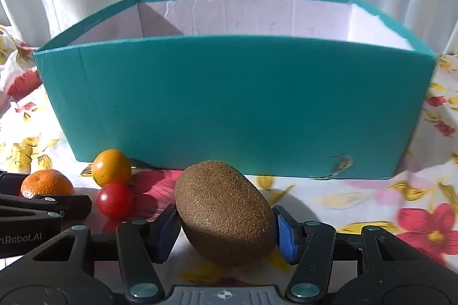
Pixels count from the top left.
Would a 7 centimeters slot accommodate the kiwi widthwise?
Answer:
Yes
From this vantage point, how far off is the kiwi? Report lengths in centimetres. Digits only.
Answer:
11.3
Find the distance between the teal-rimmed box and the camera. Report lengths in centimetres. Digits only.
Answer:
15.3
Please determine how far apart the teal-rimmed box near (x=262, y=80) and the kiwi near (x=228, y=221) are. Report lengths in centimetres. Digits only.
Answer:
8.2
